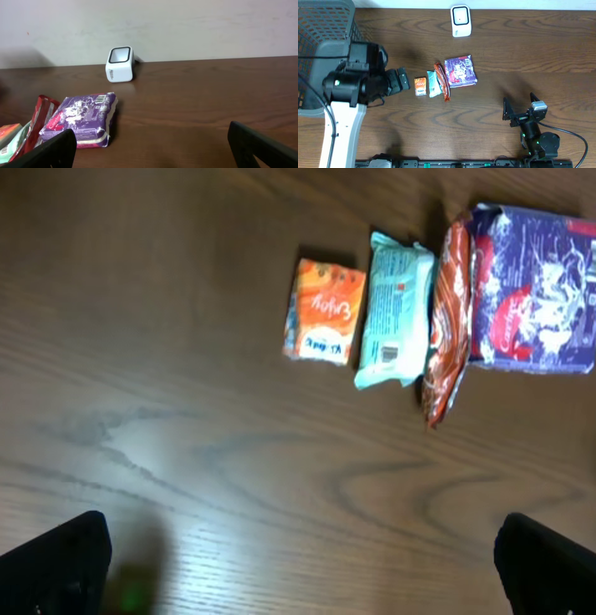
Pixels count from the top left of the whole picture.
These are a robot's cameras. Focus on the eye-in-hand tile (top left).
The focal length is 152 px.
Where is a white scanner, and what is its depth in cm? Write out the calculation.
Position in the image: (120, 64)
Edges: (106, 64), (133, 64)
Span in the image = 133 − 106 = 27 px
Actual span ≈ 9.1 cm
Distance = focal length × actual span ÷ span in the image = 152 × 9.1 ÷ 27 = 51.2 cm
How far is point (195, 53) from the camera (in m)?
0.579
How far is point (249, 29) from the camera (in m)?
0.500
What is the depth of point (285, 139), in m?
0.259
